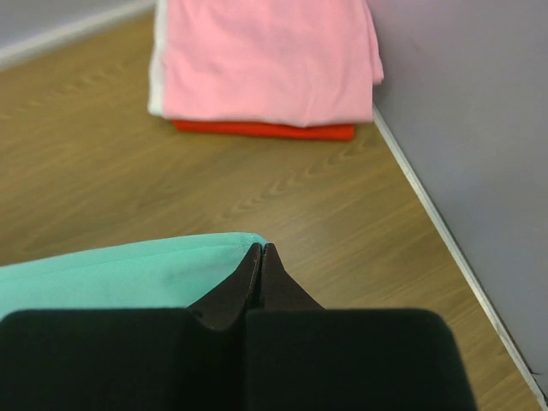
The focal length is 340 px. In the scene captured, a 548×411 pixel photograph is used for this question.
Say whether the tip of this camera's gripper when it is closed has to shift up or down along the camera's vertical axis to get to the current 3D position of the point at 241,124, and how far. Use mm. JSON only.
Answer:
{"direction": "up", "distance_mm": 116}

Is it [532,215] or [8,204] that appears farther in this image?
[8,204]

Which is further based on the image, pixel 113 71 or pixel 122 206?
pixel 113 71

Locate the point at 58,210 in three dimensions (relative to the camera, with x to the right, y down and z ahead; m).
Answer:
(-0.252, 0.003, 0.385)

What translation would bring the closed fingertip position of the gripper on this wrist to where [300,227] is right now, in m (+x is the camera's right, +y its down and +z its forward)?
(0.034, 0.004, 0.244)

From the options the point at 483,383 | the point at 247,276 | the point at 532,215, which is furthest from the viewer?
the point at 483,383

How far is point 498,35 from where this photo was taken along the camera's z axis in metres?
0.280

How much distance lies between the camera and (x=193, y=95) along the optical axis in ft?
1.222

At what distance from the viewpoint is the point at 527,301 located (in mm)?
358

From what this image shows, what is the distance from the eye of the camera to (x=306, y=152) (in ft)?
1.355

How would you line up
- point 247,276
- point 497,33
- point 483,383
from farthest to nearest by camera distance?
point 483,383 > point 497,33 > point 247,276

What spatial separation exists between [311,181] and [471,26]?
0.215m

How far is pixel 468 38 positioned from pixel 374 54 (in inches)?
4.26

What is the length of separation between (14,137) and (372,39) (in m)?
0.445

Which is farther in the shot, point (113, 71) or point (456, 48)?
point (113, 71)

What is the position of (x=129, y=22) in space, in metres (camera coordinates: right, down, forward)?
(-0.195, -0.245, 0.441)

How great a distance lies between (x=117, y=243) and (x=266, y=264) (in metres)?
0.317

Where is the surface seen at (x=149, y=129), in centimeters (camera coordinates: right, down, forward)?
(-15.6, -9.5, 41.0)

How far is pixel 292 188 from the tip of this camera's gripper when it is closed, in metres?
0.258

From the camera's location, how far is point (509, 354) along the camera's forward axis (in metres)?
0.372

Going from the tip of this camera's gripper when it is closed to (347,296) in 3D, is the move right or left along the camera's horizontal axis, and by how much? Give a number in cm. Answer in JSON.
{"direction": "right", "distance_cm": 8.6}

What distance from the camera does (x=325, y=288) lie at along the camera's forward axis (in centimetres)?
37.9

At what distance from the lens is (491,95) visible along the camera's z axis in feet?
1.019

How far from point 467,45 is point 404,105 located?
121mm

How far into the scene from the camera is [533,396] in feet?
1.190

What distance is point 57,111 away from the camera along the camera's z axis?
41.0 cm

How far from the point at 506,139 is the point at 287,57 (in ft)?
0.797
